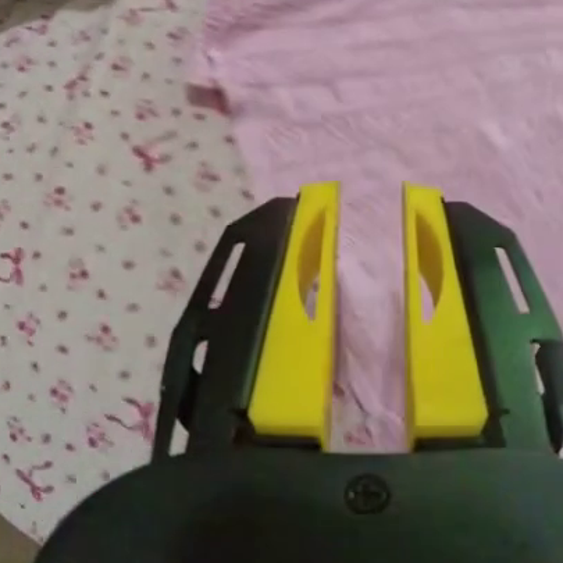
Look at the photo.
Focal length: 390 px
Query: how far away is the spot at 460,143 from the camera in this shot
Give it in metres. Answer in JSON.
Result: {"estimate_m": 0.249}
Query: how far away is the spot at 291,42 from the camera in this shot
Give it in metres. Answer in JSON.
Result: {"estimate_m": 0.258}
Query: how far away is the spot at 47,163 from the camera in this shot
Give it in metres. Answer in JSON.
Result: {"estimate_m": 0.239}
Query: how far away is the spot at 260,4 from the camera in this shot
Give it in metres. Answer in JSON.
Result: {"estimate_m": 0.261}
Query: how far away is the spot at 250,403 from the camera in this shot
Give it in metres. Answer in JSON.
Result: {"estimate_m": 0.073}
